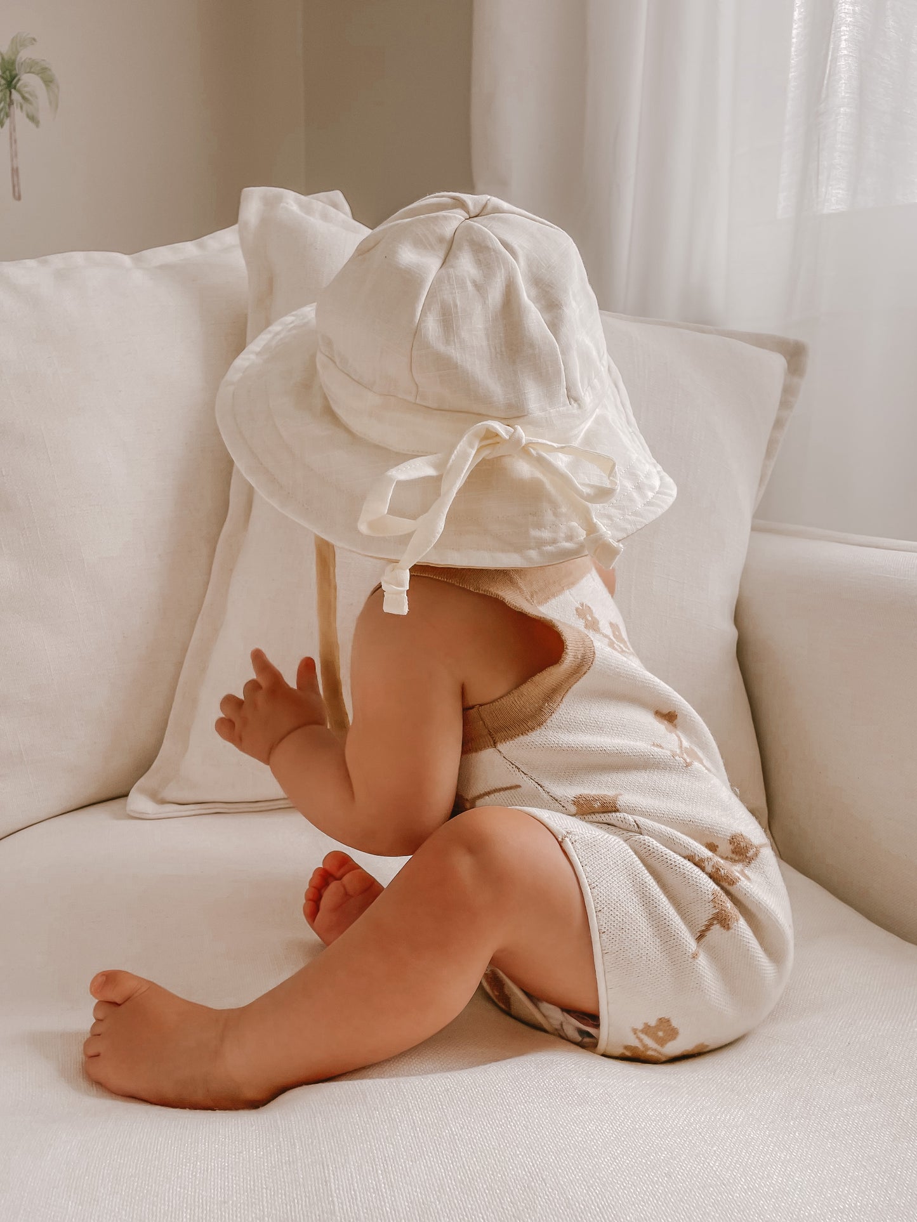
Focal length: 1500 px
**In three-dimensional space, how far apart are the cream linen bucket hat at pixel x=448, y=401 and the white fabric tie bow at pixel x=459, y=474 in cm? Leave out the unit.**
5

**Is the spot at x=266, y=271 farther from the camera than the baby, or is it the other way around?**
spot at x=266, y=271

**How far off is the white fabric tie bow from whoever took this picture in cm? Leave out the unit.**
75

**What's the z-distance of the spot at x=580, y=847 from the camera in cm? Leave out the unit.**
77

